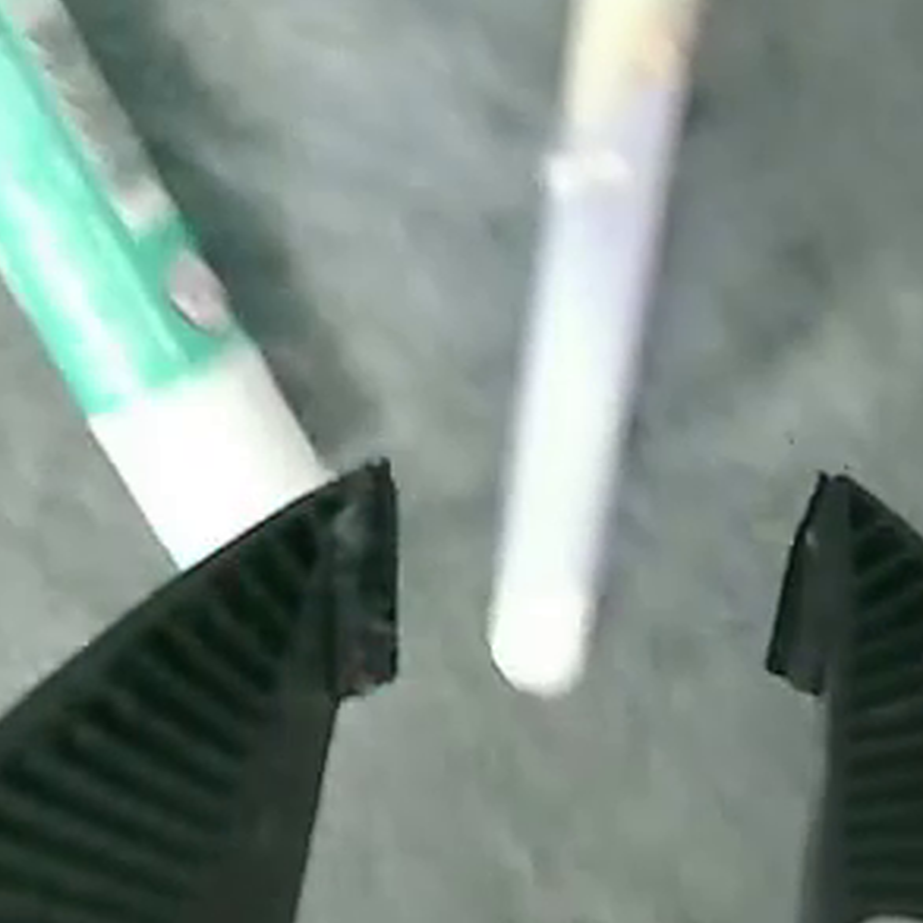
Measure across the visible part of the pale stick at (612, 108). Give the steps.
Physical size: about 1.4 cm
Edge pixels: (562, 100), (680, 120)
Size in pixels = sqrt((680 - 562)^2 + (120 - 100)^2) = 120 px
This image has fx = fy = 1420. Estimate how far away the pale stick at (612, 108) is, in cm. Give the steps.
Distance = focal length * physical size / size in pixels = 1420 * 1.4 / 120 = 16.6 cm
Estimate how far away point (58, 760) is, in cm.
9.1
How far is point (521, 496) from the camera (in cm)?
17.2
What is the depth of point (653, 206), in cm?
16.4
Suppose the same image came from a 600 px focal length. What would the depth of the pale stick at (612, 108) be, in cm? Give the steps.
Distance = focal length * physical size / size in pixels = 600 * 1.4 / 120 = 7.0 cm
